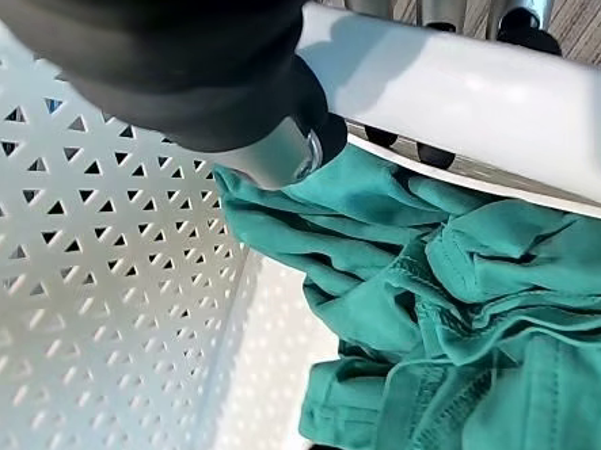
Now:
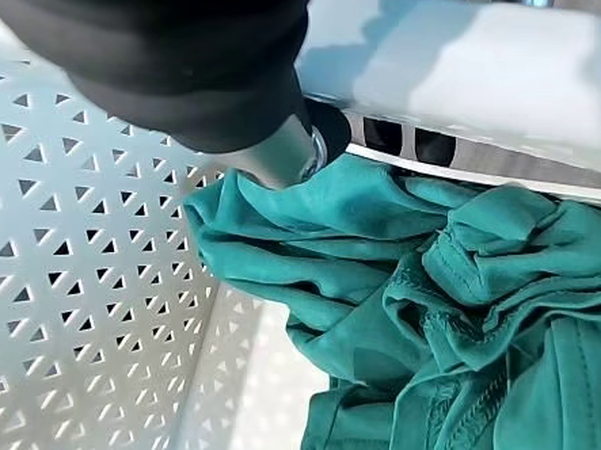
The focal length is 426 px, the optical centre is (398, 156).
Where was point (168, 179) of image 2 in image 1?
hidden
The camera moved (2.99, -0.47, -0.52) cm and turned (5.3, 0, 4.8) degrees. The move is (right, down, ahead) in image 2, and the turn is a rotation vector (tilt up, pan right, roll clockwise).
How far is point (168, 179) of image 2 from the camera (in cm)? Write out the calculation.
Match in image 1: hidden, so can't triangulate
Depth by eye ~ 22.0 cm
